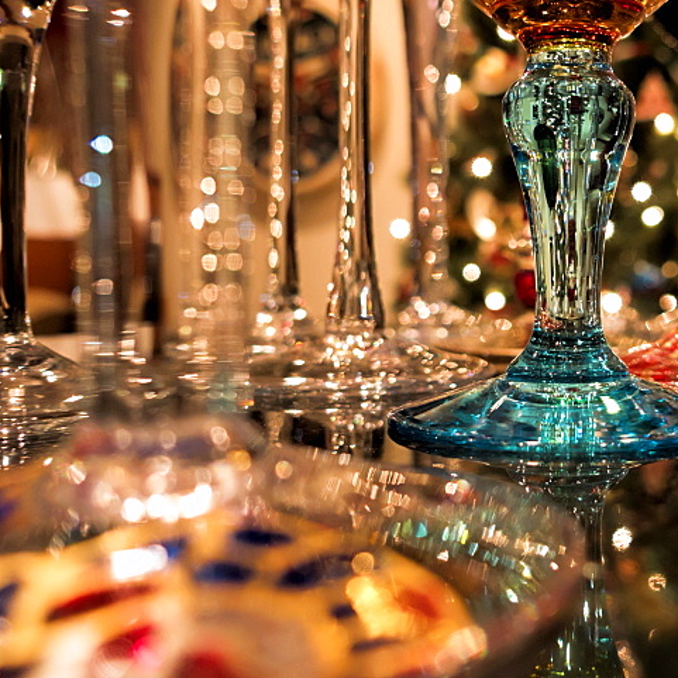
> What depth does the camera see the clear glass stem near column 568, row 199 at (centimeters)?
About 35.6 centimeters.
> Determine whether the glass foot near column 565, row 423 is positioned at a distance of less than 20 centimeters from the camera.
No.
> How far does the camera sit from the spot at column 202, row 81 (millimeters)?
About 256 millimeters.
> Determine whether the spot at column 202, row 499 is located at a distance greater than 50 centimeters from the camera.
No.
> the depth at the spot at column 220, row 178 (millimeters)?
About 252 millimeters.
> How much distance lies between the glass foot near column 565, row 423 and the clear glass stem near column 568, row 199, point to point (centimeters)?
About 5.2 centimeters.
